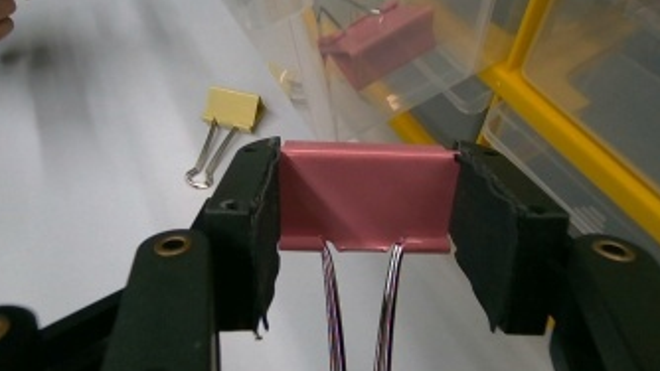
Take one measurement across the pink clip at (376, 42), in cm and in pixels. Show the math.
Physical size ≈ 3.4 cm
Edges: (338, 64), (431, 12)
Apparent size = sqrt((431 - 338)^2 + (64 - 12)^2) = 107 px
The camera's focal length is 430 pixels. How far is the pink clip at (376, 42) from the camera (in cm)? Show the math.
Depth = focal length * physical size / apparent size = 430 * 3.4 / 107 = 13.7 cm
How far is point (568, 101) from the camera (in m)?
0.157
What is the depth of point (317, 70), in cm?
12.9
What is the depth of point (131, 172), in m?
0.310
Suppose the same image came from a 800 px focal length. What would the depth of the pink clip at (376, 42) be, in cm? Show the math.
Depth = focal length * physical size / apparent size = 800 * 3.4 / 107 = 25.4 cm
